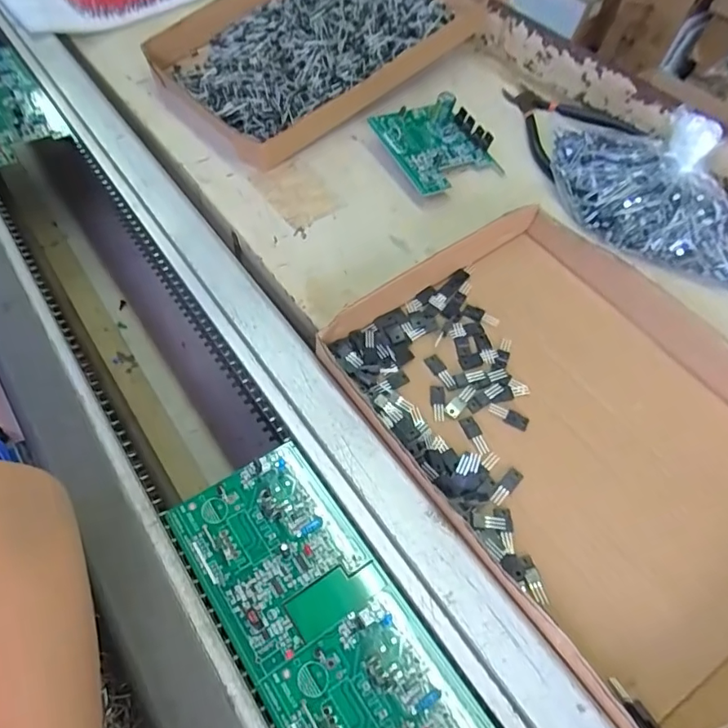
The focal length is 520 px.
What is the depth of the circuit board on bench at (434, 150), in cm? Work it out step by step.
Edges: (393, 160), (483, 127)
Physical size ≈ 9.3 cm
Size in pixels = √((483 - 393)² + (160 - 127)²) = 96 px
Distance from the camera = focal length × physical size / size in pixels = 520 × 9.3 / 96 = 50.4 cm
